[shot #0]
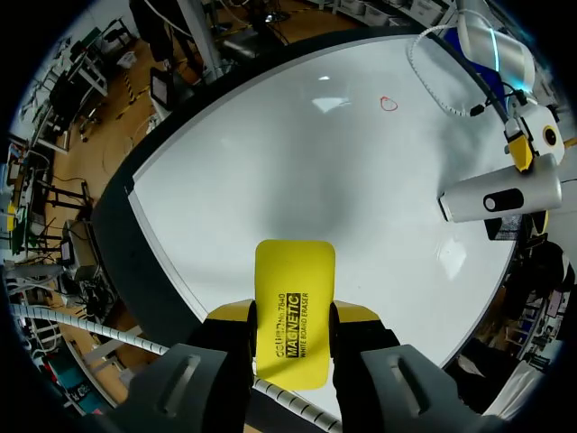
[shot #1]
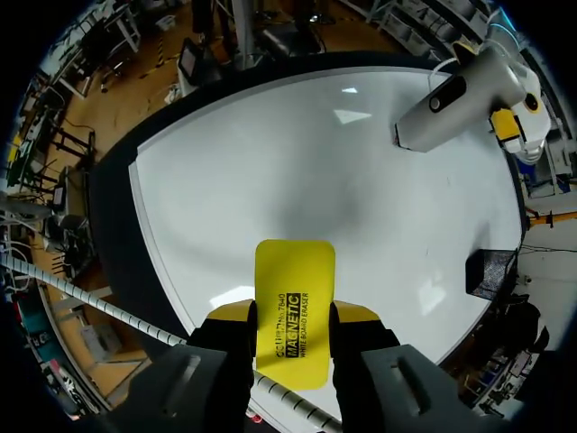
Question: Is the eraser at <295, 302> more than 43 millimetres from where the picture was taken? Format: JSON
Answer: {"answer": true}

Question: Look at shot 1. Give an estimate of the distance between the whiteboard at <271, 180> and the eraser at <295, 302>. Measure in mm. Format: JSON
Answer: {"answer_mm": 149}

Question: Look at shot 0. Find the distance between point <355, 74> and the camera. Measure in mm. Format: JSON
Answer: {"answer_mm": 224}

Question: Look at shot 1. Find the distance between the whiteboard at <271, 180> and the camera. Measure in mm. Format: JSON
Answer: {"answer_mm": 211}

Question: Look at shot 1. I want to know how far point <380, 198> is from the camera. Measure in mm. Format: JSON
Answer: {"answer_mm": 221}

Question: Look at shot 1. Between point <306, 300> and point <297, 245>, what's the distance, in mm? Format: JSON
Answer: {"answer_mm": 31}

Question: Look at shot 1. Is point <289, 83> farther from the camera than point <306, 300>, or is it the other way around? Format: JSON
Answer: {"answer": "point <289, 83>"}

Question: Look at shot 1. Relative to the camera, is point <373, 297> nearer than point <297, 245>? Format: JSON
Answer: {"answer": false}

